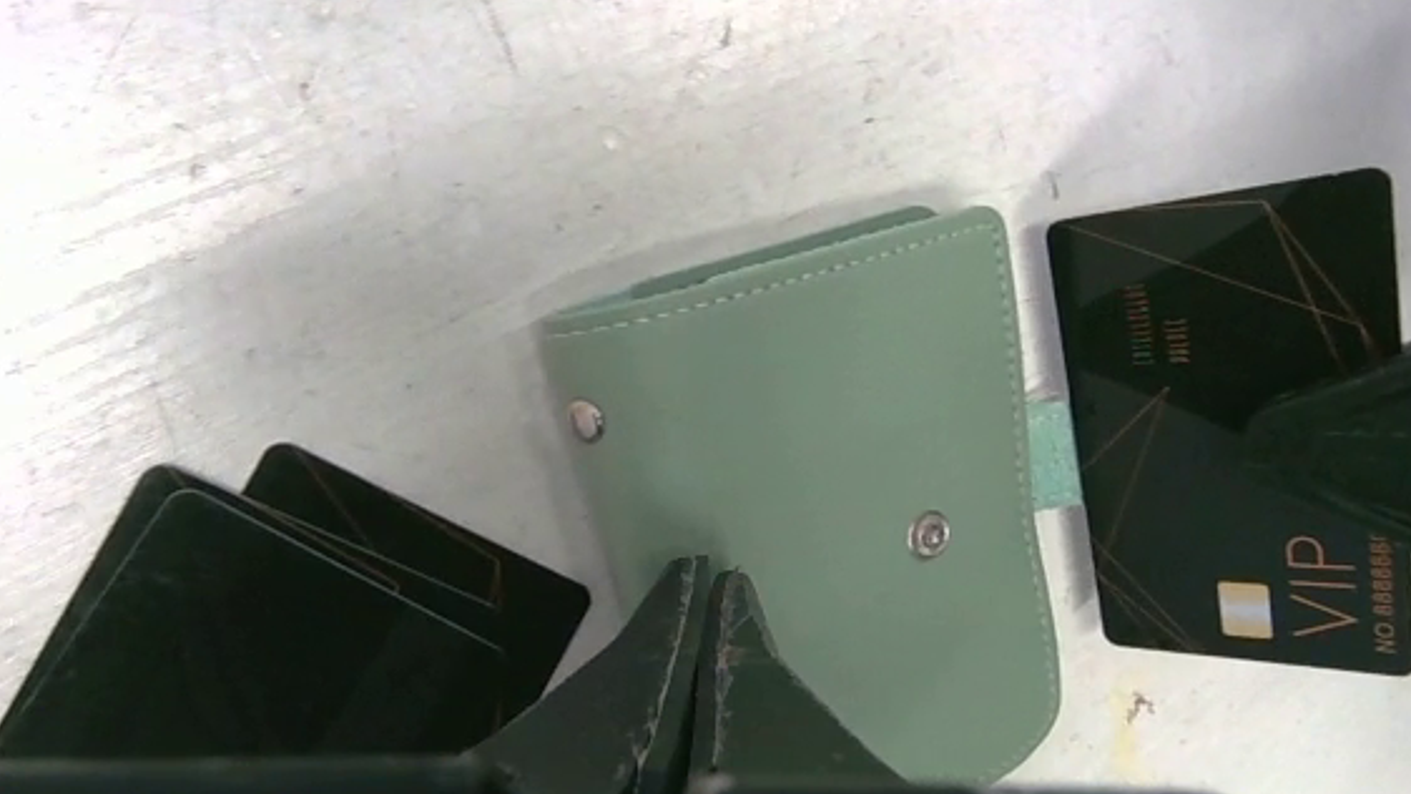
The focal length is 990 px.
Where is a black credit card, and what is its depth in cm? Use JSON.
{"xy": [1208, 307], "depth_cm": 16.6}
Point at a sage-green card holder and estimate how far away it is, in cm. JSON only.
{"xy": [802, 413], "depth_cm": 15.7}
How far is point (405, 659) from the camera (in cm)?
14.7
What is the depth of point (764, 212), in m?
0.162
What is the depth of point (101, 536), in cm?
12.8
